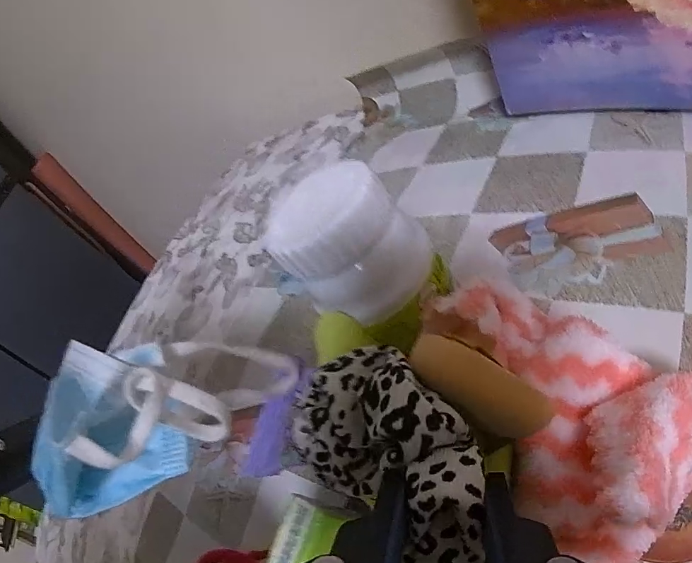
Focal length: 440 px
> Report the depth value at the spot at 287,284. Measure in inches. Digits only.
13.5
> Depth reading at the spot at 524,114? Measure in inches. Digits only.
12.2
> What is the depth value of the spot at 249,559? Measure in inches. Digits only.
6.9
